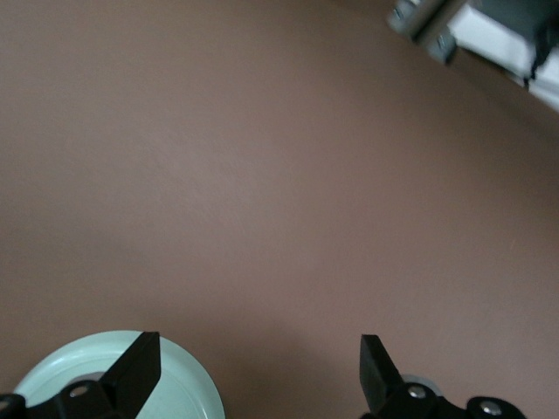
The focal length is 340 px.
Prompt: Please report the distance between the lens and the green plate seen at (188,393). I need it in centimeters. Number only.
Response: 27.7

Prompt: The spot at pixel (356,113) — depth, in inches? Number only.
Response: 13.2

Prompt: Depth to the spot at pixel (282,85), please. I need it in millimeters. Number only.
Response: 328

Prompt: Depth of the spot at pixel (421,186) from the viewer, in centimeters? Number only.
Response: 33.8

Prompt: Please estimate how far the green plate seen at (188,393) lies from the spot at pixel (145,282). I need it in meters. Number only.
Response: 0.099

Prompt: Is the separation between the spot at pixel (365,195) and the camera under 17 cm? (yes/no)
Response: No

